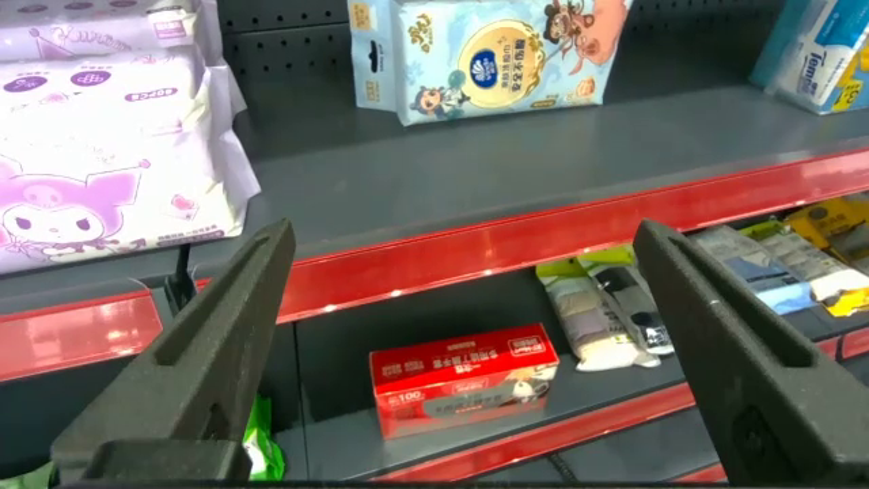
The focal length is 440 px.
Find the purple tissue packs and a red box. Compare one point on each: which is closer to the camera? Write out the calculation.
Purple tissue packs: pixel (95, 150), depth ≈ 24.2 cm
Red box: pixel (462, 378), depth ≈ 55.1 cm
Compare the depths: 24.2 < 55.1
Closer: purple tissue packs
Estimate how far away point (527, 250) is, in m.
0.33
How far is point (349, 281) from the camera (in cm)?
30.3
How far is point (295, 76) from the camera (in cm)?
50.6
